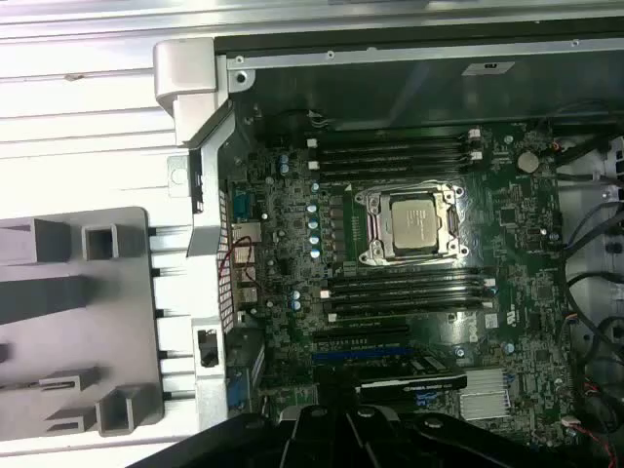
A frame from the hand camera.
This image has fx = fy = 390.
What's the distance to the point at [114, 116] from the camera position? 14.8 in
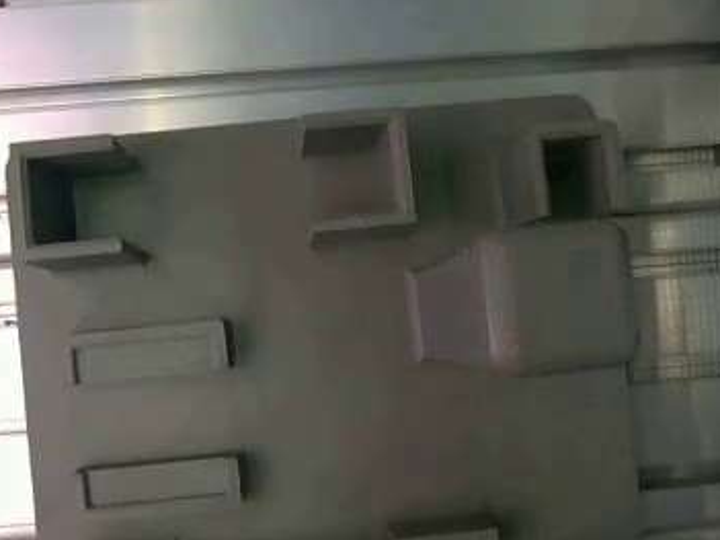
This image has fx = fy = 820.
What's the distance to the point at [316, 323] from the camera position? 11.5 in
